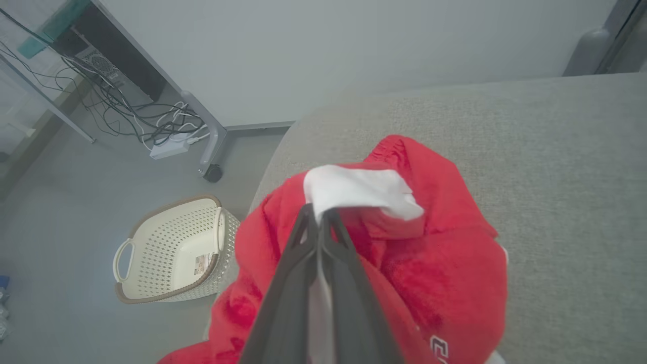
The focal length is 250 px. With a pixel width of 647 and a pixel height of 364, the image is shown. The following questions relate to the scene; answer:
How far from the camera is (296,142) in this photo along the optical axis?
1.047ft

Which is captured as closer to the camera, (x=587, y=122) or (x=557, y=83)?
(x=587, y=122)

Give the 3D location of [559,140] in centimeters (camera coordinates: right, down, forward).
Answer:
(20.6, -3.1, 20.7)

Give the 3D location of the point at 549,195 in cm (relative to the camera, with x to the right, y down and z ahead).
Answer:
(17.3, 1.5, 18.3)

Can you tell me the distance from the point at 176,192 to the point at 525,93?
1.019m

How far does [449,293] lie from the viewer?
0.135 metres

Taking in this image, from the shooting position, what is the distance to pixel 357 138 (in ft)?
0.928

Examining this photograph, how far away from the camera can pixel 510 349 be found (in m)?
0.144

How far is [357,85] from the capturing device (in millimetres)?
578

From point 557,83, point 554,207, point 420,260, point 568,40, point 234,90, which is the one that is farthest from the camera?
point 234,90

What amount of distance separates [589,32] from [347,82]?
0.422 metres

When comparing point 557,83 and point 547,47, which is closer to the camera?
point 557,83

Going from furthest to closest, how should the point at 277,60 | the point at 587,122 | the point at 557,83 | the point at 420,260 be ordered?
the point at 277,60, the point at 557,83, the point at 587,122, the point at 420,260

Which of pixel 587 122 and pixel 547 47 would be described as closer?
pixel 587 122

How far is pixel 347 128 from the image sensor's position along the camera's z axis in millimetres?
301

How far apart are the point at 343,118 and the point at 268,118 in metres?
0.511

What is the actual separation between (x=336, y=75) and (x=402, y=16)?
18.5 centimetres

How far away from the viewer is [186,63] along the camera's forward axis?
0.655 metres

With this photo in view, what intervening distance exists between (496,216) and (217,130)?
87.7 centimetres

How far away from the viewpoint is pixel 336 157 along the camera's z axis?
27.5cm

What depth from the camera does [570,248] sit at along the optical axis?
0.525 ft

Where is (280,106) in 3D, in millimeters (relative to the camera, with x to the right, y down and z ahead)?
(-118, -200, 714)
